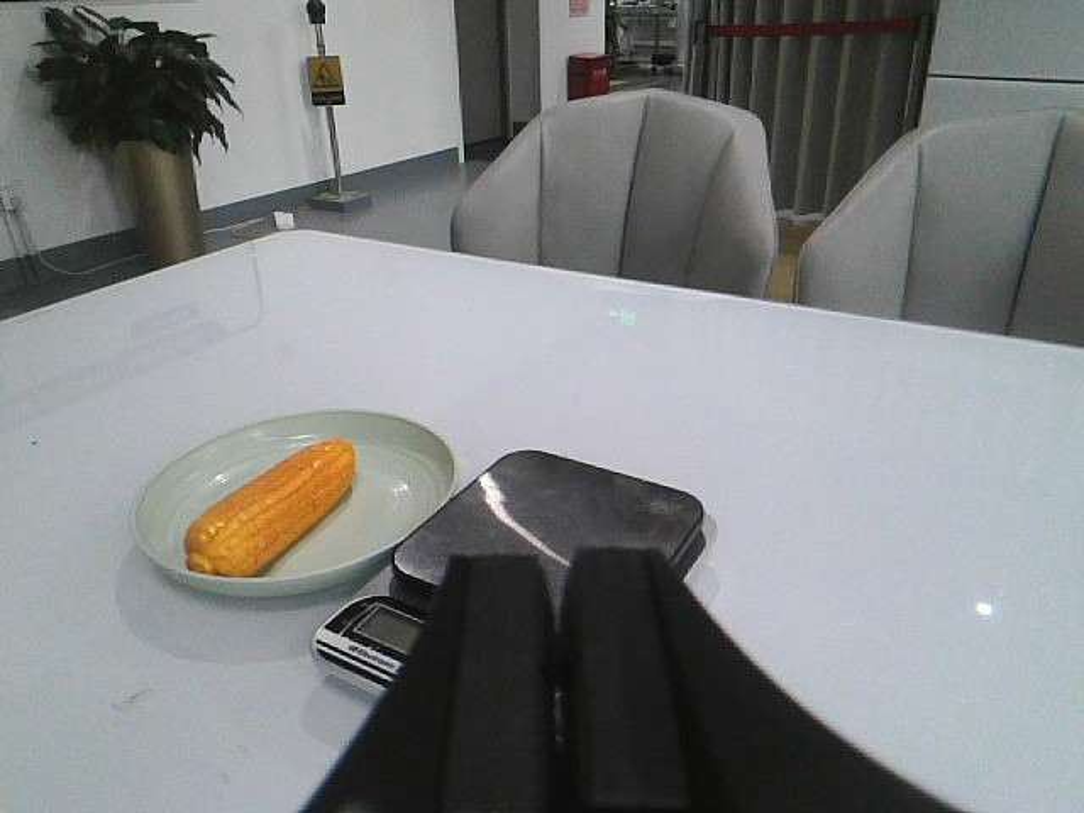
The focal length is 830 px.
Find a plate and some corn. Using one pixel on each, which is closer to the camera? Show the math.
Plate: at (403, 481), depth ≈ 56.4 cm
Corn: at (258, 520), depth ≈ 47.4 cm
Comparison: 47.4 < 56.4
Closer: corn
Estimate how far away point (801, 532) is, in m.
0.52
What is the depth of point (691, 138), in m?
1.17
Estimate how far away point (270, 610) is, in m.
0.46
